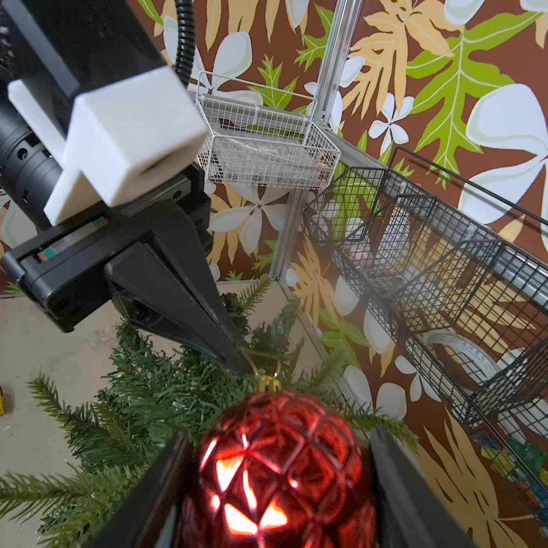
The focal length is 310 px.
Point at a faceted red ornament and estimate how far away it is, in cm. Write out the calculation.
Pixel: (283, 489)
Endpoints: (199, 469), (370, 469)
Apparent size = 370 − 199 = 171 px
Real size ≈ 4.2 cm
Distance = focal length × real size / apparent size = 310 × 4.2 / 171 = 7.6 cm
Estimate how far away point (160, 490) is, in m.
0.066
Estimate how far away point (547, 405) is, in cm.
35.4
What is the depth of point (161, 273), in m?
0.144
